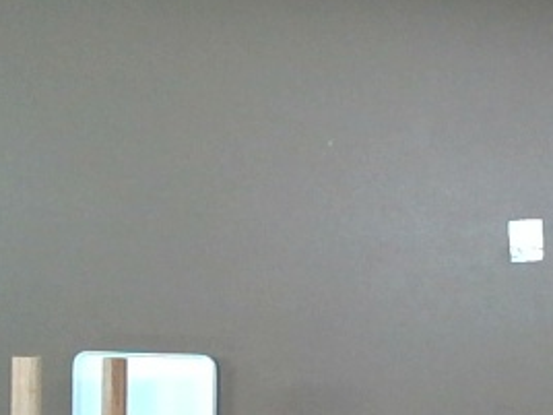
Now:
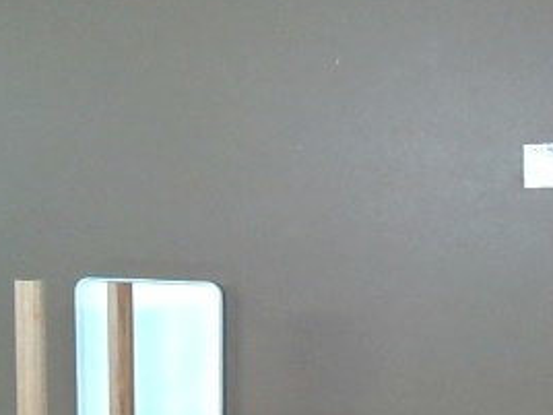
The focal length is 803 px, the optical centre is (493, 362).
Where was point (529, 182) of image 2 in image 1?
[515, 256]
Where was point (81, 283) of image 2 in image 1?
[78, 359]
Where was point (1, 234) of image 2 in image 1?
[3, 309]
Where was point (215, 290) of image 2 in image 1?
[210, 363]
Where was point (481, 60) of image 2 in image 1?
[468, 141]
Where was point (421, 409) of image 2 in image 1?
out of view
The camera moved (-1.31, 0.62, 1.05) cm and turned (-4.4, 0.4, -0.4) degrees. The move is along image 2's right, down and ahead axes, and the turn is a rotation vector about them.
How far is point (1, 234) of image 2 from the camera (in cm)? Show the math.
In image 1: (3, 309)
Lens distortion: too large to triangulate
Estimated depth ~ 58.4 cm
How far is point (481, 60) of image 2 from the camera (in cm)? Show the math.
In image 1: (468, 141)
Lens distortion: small
Without the rotation = (468, 141) rotated by (4.4, -0.4, 0.4) degrees = (463, 73)
Parallax in x = 463 - 481 = -18 px
Pixels from centre = 463 - 493 = -30 px
Depth = (focal length * move right - pixels from centre * move ahead) / parallax = (803 * (-1.31) - (-30) * 1.05) / (-18) = (-1051.93 - (-31.5)) / (-18) = -1020.43 / (-18) = 56.7 cm
